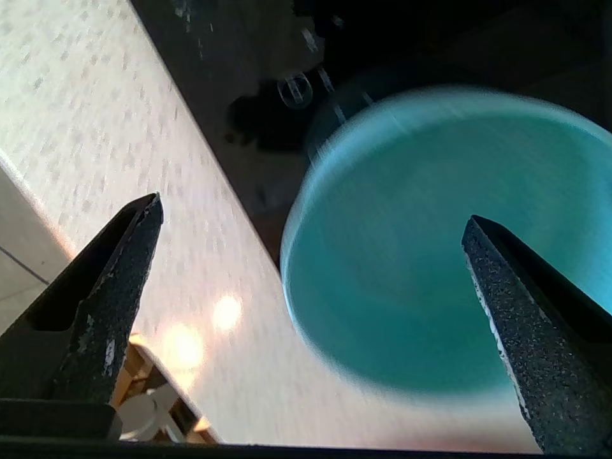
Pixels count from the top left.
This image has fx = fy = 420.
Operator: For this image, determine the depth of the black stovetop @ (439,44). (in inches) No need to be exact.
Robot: Around 6 inches.
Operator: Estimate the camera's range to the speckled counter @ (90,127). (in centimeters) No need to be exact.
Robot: 18 centimeters from the camera.
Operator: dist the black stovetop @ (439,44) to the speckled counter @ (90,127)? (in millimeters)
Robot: ~153 millimeters
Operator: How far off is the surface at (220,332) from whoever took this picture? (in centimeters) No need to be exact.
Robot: I'd estimate 23 centimeters.
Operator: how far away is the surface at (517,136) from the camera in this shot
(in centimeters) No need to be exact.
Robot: The camera is 16 centimeters from the surface at (517,136).
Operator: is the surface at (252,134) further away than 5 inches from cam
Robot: yes
